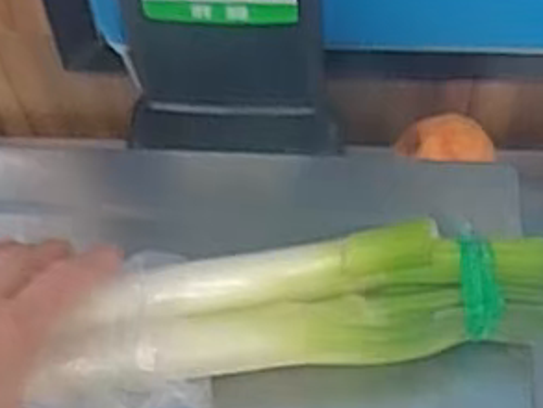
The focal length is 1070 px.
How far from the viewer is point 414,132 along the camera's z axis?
2.420 feet

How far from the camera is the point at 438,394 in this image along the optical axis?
535mm

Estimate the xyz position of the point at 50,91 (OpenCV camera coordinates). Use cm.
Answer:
(-15.7, -8.0, 80.2)

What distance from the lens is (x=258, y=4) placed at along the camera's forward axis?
24.53 inches

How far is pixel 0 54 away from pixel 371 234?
360mm

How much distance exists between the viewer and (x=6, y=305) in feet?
1.565

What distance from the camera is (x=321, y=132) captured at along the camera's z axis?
0.734 m

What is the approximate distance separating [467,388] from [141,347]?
0.164m

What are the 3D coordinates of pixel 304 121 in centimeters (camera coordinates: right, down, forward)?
(2.3, -5.6, 72.8)

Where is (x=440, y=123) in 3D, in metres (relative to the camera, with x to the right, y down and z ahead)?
(0.118, -0.057, 0.741)

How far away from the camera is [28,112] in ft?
2.688

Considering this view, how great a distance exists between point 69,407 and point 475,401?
0.198 metres

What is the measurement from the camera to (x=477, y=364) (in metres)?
0.542

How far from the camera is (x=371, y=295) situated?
53.1 cm

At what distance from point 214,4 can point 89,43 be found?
15.4 centimetres

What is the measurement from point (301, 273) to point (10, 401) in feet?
0.497

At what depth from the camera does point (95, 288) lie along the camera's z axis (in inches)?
20.18
